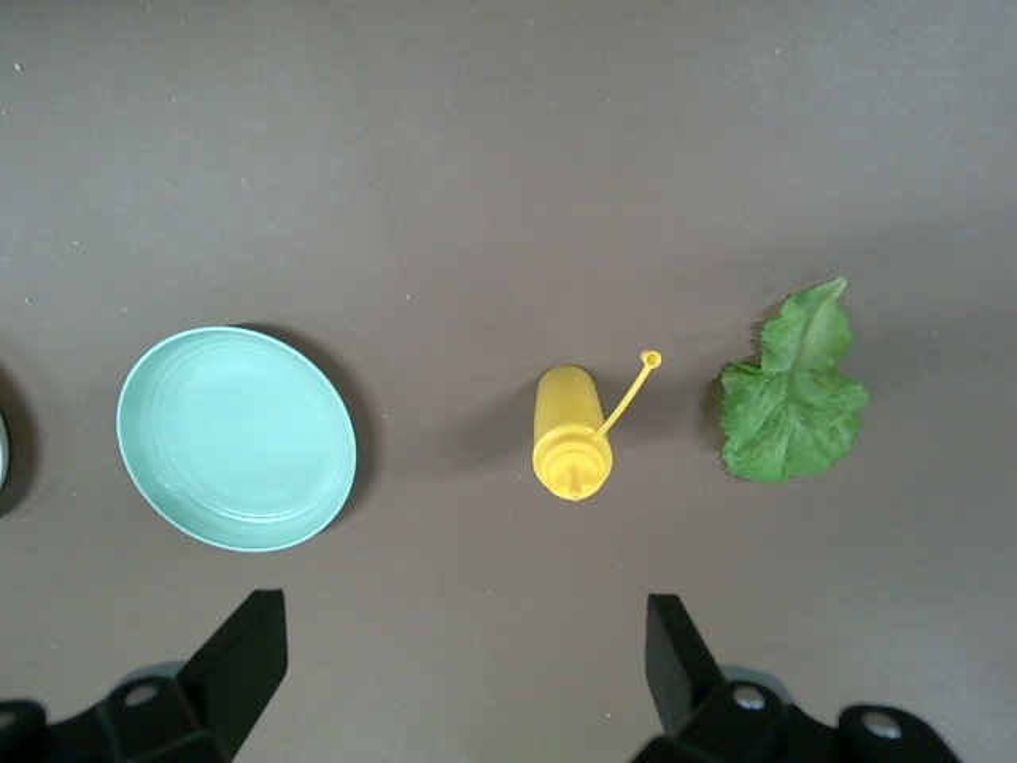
Q: At what distance from the camera does the green lettuce leaf appear? A rough figure will do.
A: approx. 49 cm
Q: Check whether the mint-green plate measures more than 10 cm from side to side. (yes/no)
A: yes
Q: Say how far the yellow squeeze bottle located at (574,460) is from the mint-green plate located at (234,433). A rough figure will do.
A: approx. 32 cm
Q: Which is closer: the mint-green plate, the yellow squeeze bottle?
A: the yellow squeeze bottle
